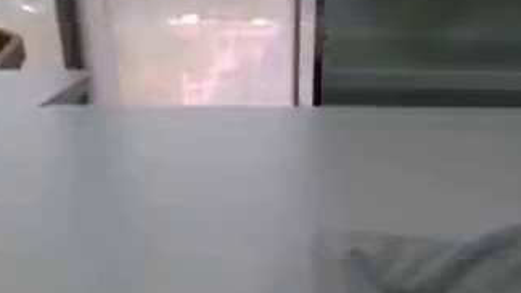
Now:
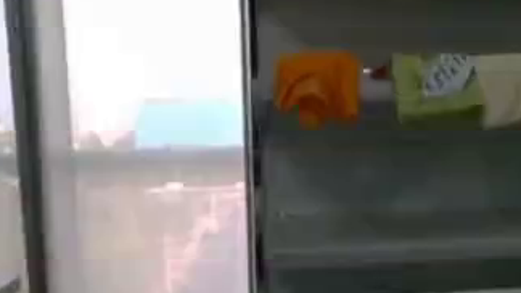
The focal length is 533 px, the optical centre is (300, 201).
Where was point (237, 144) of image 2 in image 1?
out of view
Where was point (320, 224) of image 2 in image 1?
[371, 48]
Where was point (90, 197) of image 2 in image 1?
[126, 7]
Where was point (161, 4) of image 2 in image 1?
out of view
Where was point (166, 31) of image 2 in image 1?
out of view
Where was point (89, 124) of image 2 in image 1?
out of view
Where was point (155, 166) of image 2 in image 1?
out of view
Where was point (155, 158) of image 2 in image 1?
out of view
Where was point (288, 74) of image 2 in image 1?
out of view
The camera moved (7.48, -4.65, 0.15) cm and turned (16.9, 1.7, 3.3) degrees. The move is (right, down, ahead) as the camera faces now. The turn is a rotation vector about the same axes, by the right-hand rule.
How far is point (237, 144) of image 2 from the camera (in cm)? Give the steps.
In image 1: out of view, so can't triangulate
Depth ≈ 168.0 cm
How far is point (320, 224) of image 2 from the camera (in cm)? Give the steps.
In image 1: (371, 48)
Lens distortion: small
With the camera's turn undone = (371, 48) rotated by (-16.9, -1.7, -3.3) degrees = (348, 206)
Disparity in x = 348 - 320 = 28 px
Pixels from centre = 348 - 300 = 48 px
Depth = (focal length * move right - pixels from centre * move ahead) / disparity = (533 * 7.48 - 48 * 0.15) / 28 = (3986.84 - 7.2) / 28 = 3979.64 / 28 = 142.1 cm
